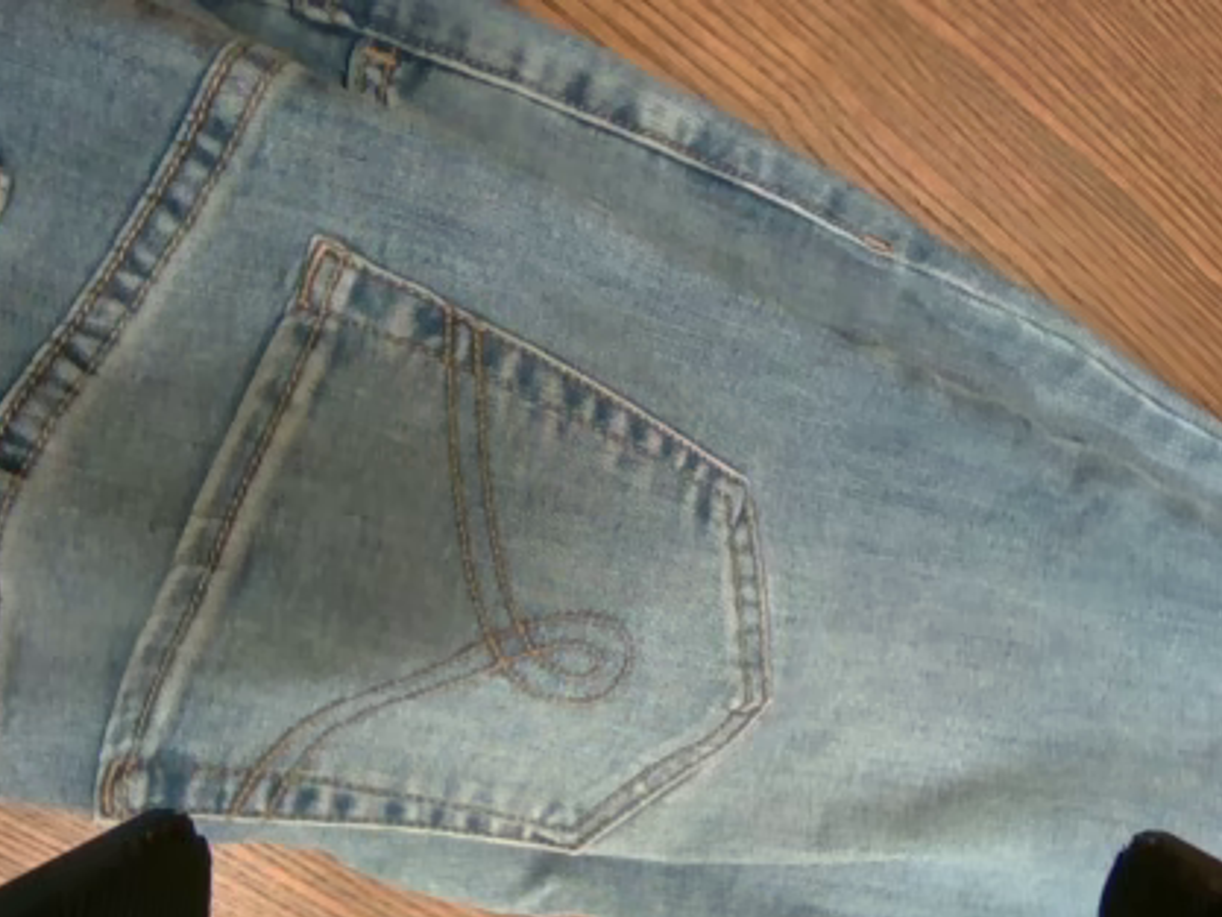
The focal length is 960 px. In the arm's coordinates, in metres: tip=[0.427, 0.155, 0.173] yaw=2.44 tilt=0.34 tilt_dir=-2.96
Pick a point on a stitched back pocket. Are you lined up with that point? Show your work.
Stitched back pocket: at (455, 587)
Going straight down, the gripper lands at: (522, 528)
Offset right in the image ≈ -0.018 m
Offset up in the image ≈ -0.015 m
Image right, in the arm's axes = (cos(yaw), sin(yaw)) = (cos(2.44), sin(2.44)) = (-0.764, 0.645)
Image up, in the arm's axes = (-sin(yaw), cos(yaw)) = (-0.645, -0.764)
Move = offset right × image right + offset up × image up = -0.018 × (-0.764, 0.645) + (-0.015) × (-0.645, -0.764) = (0.023, 0.000) m
Goal = tip + move = (0.427, 0.155) + (0.023, 0.000) = (0.450, 0.155) m
Distance to move = √(0.023² + 0.000²) = 0.023 m
Lined up (within 0.02 m)? 0.023 ≥ 0.02, so no
